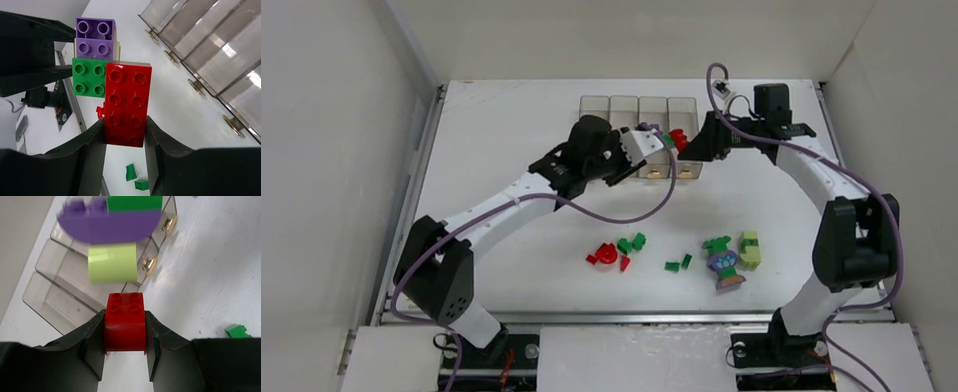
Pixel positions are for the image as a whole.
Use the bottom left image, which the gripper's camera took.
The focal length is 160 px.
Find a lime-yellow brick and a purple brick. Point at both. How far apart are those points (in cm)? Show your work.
Lime-yellow brick: pixel (112, 262), depth ≈ 10.0 cm
Purple brick: pixel (108, 225), depth ≈ 9.5 cm
Difference across the image ≈ 2.1 cm
Depth difference = 10.0 − 9.5 = 0.5 cm
Total distance = √(difference across the image² + depth difference²) = √(2.1² + 0.5²) = 2.2 cm
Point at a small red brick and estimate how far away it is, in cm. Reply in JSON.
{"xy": [124, 326], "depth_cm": 11.8}
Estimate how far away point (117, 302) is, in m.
0.140
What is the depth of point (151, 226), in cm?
9.5
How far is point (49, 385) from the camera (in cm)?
4.9
